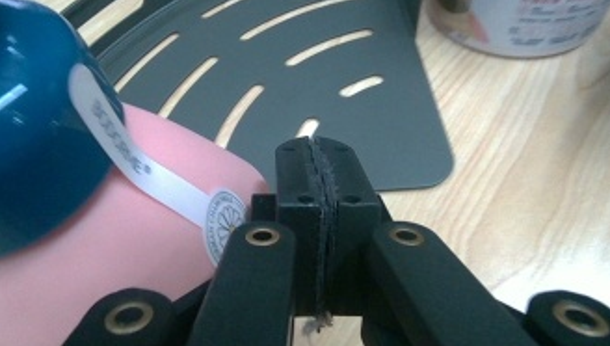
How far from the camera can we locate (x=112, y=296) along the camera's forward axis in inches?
2.35

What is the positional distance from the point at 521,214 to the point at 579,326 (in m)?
0.126

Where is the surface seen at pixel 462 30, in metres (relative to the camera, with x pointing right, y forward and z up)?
(0.086, 0.227, 0.079)

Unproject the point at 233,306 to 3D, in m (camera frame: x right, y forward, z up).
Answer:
(-0.010, 0.057, -0.019)

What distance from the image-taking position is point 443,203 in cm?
17.9

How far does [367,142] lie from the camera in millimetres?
198

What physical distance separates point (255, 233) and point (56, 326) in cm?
4.2

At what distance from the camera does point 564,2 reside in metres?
0.196

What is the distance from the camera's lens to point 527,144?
19.4 cm

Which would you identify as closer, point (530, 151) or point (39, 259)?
point (39, 259)

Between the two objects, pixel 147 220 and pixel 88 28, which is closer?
pixel 147 220

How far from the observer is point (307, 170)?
96mm

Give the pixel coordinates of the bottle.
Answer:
(19, 216)

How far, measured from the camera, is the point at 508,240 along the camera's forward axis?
6.61 inches

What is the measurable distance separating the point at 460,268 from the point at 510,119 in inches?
6.29

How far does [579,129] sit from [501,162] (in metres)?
0.043

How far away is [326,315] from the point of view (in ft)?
0.281

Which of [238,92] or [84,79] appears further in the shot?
[238,92]
